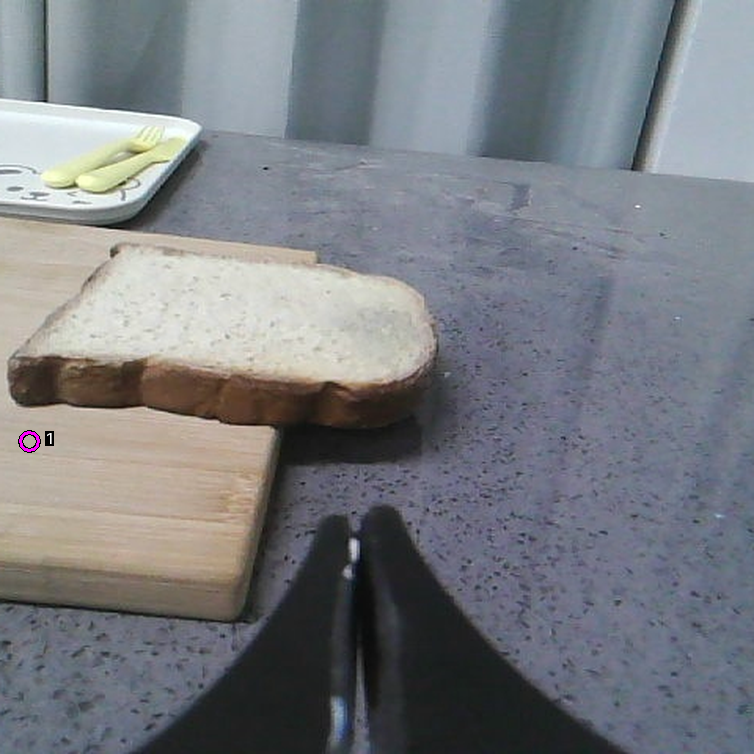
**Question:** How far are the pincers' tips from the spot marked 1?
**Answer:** 15.7 cm

